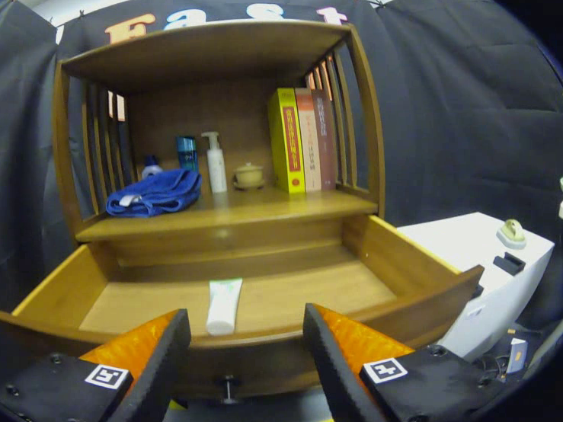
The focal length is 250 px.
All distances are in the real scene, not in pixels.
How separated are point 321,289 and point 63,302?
411mm

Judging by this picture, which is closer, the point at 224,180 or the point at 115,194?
the point at 115,194

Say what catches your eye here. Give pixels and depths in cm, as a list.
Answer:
- small jar (249, 175): 63.9 cm
- blue towel (155, 193): 45.8 cm
- wooden cabinet (215, 158): 65.7 cm
- white tube (223, 305): 33.9 cm
- countertop (238, 213): 43.4 cm

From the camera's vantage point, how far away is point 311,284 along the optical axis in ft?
1.332

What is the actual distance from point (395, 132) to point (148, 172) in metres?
1.027

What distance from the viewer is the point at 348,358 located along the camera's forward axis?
3.26 inches

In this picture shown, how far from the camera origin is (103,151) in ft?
1.550

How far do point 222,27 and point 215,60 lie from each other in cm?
17.3

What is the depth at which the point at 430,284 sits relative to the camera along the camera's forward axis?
267 mm

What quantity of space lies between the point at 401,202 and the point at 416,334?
3.337 ft

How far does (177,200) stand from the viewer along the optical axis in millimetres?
461

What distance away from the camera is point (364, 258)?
44.8cm

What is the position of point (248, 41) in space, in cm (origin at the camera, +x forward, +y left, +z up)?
(40.8, 5.2, 41.3)

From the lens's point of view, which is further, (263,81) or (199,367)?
(263,81)

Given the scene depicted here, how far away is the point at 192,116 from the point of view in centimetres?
66.0

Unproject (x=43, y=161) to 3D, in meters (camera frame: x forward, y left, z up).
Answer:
(0.702, 1.040, 0.269)

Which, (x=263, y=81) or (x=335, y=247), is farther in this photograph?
(x=263, y=81)

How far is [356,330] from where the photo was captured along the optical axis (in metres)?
0.108
